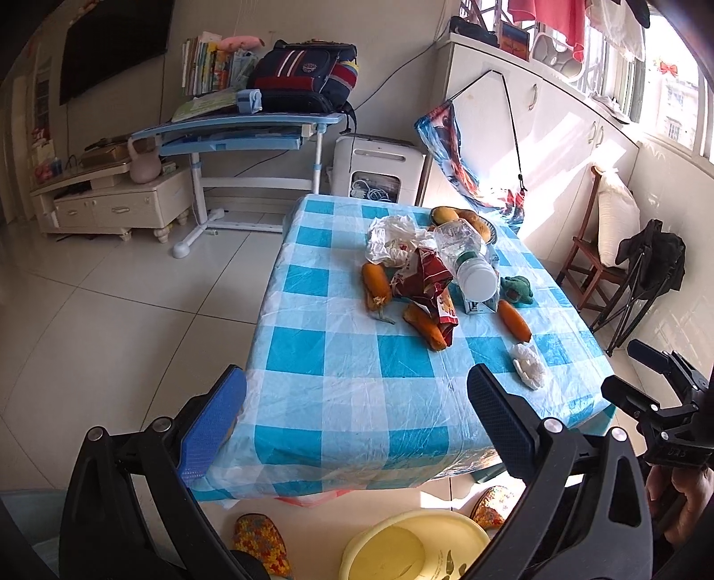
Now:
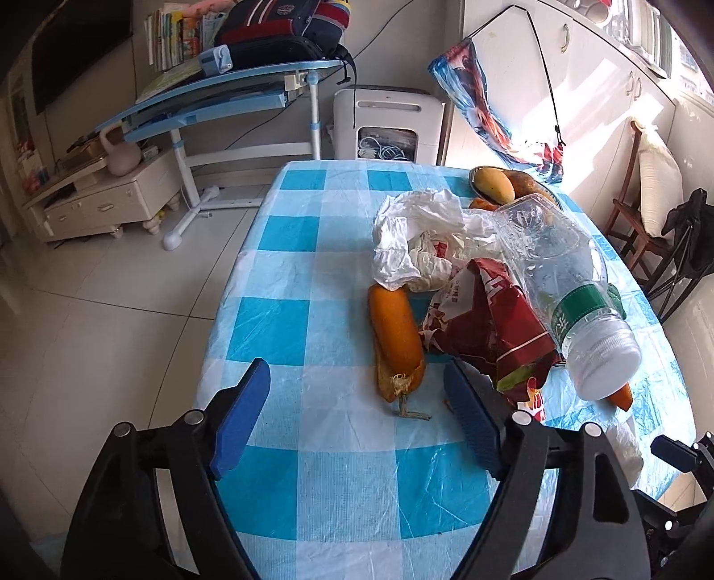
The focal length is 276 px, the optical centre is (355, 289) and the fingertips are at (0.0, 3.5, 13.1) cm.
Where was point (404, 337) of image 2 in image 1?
[380, 282]
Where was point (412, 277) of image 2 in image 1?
[386, 258]
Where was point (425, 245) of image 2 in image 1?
[395, 245]
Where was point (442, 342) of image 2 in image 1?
[401, 290]
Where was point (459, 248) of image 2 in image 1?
[412, 245]
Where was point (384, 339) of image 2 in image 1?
[370, 284]
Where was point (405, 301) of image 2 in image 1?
[382, 269]
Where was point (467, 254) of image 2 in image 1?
[416, 248]
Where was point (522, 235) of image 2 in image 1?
[446, 237]
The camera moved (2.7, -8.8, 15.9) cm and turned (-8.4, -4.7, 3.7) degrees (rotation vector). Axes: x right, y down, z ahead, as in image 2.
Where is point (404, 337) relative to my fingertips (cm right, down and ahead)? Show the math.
In image 1: (380, 282)
Lens distortion: small
With the camera's turn undone = (380, 282) rotated by (8.4, 4.7, -3.7) degrees = (402, 238)
Disparity in y = 238 - 337 = -99 px
Pixels from centre = 238 - 289 = -51 px
Depth = (focal length * move down - pixels from centre * move ahead) / disparity = (276 * (-8.8) - (-51) * 15.9) / (-99) = (-2428.8 - (-810.9)) / (-99) = -1617.9 / (-99) = 16.3 cm
Right of the camera = (x - centre x) * depth / focal length = (404 - 355) * 16.3 / 276 = 2.9 cm
Down from the camera = (y - centre y) * depth / focal length = (337 - 289) * 16.3 / 276 = 2.8 cm
From the fingertips = (right, down, depth) - fingertips = (2.9, 2.8, 16.3) - (0.0, 3.5, 13.1) = (2.9, -0.7, 3.2) cm
Would closing now pinch that exact spot? no
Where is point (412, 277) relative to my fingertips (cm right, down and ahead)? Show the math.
In image 1: (386, 258)
Lens distortion: small
With the camera's turn undone = (386, 258) rotated by (8.4, 4.7, -3.7) degrees = (407, 213)
Disparity in y = 213 - 277 = -64 px
Pixels from centre = 213 - 289 = -76 px
Depth = (focal length * move down - pixels from centre * move ahead) / disparity = (276 * (-8.8) - (-76) * 15.9) / (-64) = (-2428.8 - (-1208.4)) / (-64) = -1220.4 / (-64) = 19.1 cm
Right of the camera = (x - centre x) * depth / focal length = (412 - 355) * 19.1 / 276 = 3.9 cm
Down from the camera = (y - centre y) * depth / focal length = (277 - 289) * 19.1 / 276 = -0.8 cm
From the fingertips = (right, down, depth) - fingertips = (3.9, -0.8, 19.1) - (0.0, 3.5, 13.1) = (3.9, -4.3, 6.0) cm
Would closing now pinch that exact spot? no
